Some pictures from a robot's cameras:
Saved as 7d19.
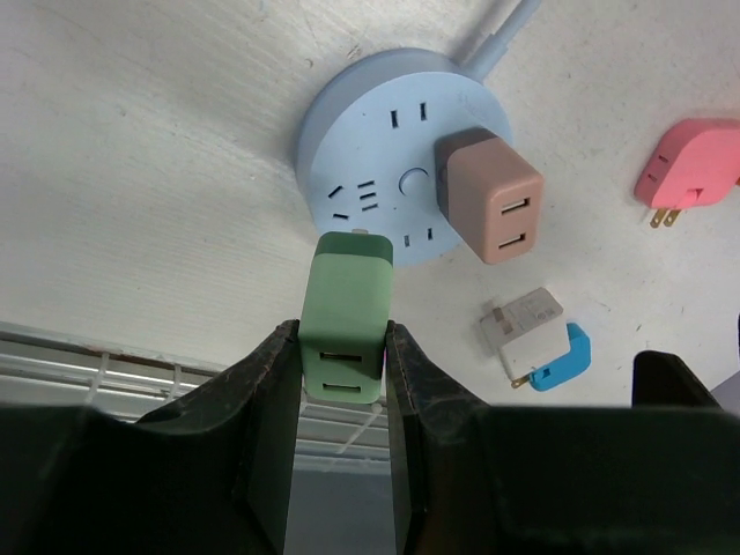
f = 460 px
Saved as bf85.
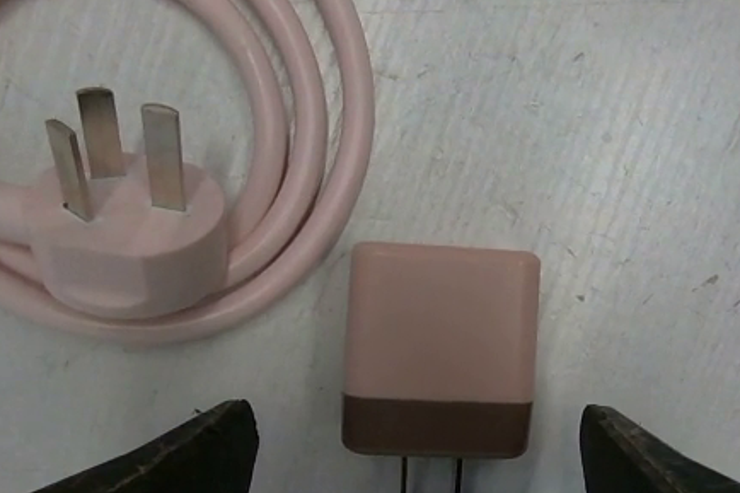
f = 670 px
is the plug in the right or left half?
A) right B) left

B)

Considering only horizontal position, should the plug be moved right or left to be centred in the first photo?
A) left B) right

A)

